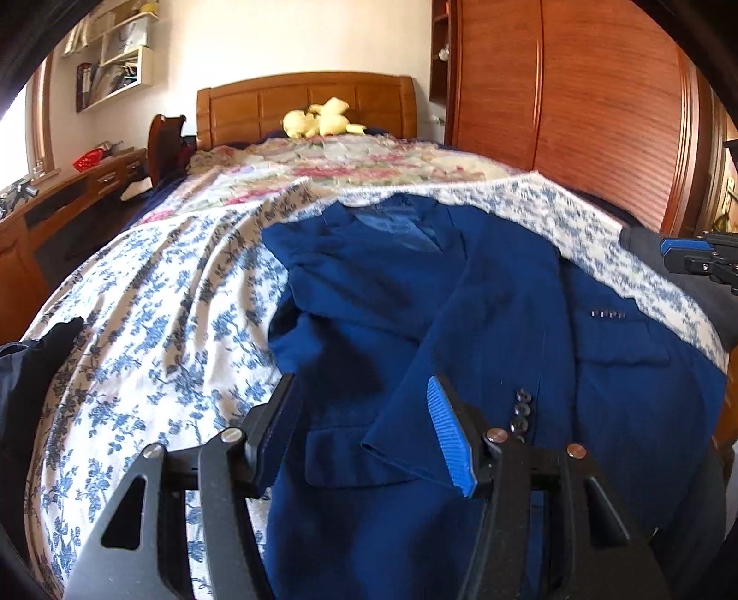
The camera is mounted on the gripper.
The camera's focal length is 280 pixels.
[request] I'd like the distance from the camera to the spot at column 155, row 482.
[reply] ~4.7 centimetres.
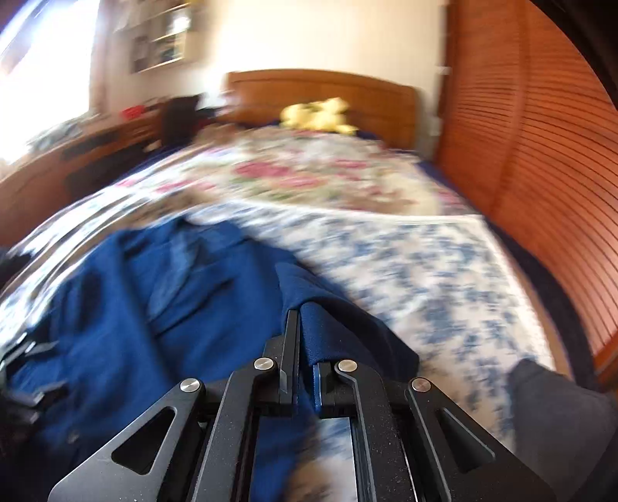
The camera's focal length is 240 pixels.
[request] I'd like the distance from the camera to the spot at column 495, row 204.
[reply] ~65.0 centimetres.
